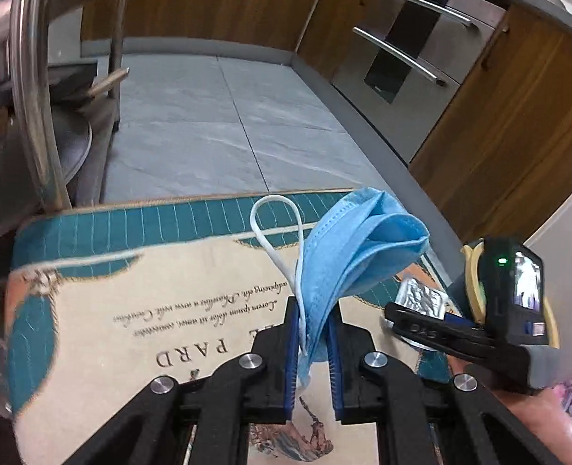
- For this photo, is the spot at pixel <115, 316> or the spot at pixel <226, 34> closer to the camera?
- the spot at pixel <115, 316>
- Tell me the distance from the viewpoint to the spot at pixel <495, 212>. No need to be exact. Don't use digits.
- fifty-six centimetres
- ok so the spot at pixel <241, 361> and the spot at pixel <206, 66>, which one is further away from the camera in this shot
- the spot at pixel <206, 66>
- What's the camera's distance to the spot at pixel <314, 19>? No need to be exact. Don't use digits.
- one hundred twenty centimetres
